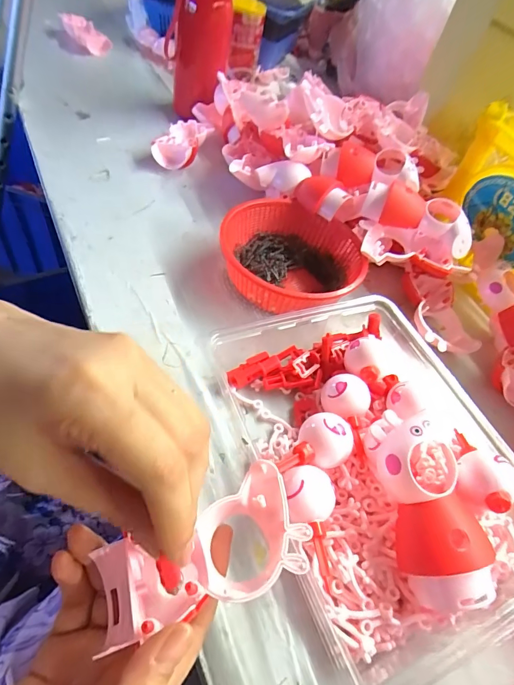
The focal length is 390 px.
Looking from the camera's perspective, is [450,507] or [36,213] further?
[36,213]

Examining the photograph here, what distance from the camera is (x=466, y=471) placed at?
0.773 ft

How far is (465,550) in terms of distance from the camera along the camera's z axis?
0.20m

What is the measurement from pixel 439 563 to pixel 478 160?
40.2 centimetres

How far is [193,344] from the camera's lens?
0.33m

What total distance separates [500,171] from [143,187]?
377 millimetres

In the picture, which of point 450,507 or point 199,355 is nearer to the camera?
point 450,507

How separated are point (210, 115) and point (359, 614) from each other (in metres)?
0.57

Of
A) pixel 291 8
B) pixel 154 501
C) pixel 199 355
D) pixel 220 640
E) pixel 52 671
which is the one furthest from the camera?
pixel 291 8

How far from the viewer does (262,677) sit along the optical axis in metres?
0.20

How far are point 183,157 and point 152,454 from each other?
42.2cm

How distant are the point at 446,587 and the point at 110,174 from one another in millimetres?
489

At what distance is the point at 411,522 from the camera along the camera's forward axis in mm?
222

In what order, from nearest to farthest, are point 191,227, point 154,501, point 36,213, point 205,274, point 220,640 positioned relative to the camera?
1. point 154,501
2. point 220,640
3. point 205,274
4. point 191,227
5. point 36,213

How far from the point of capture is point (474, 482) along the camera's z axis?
0.23 metres

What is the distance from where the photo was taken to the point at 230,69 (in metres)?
0.62

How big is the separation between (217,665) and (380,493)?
131 millimetres

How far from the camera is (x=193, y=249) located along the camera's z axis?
400 mm

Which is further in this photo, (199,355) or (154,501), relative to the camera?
(199,355)

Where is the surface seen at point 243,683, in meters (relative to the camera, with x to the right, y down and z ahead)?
(-0.007, 0.175, 0.201)

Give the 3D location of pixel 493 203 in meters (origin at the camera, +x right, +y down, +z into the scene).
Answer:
(0.243, -0.143, 0.404)

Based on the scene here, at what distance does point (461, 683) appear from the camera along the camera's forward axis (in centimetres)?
21.9

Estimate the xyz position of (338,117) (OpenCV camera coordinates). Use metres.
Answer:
(0.087, -0.242, 0.422)
